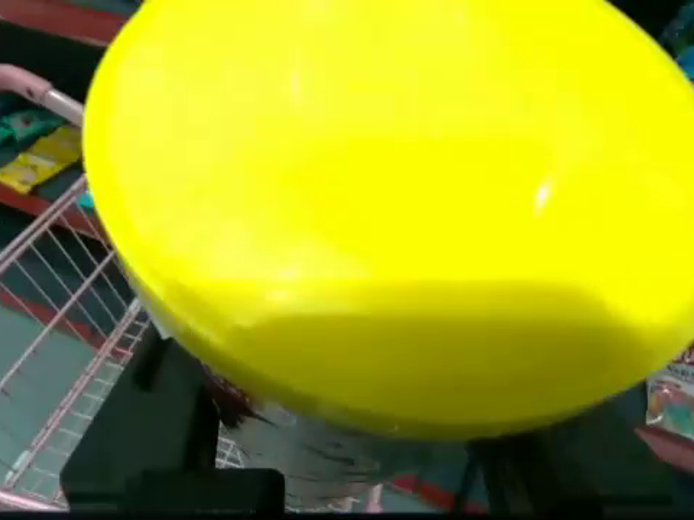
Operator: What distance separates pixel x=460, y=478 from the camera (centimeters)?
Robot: 104.2 centimeters.
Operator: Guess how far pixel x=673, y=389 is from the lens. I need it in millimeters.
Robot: 750 millimeters.
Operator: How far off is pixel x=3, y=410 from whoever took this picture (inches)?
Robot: 43.2 inches.
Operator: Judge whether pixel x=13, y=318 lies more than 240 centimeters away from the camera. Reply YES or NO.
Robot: NO.
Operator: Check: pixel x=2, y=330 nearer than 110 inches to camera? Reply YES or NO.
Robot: YES.
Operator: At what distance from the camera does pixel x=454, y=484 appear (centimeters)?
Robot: 103.3 centimeters.
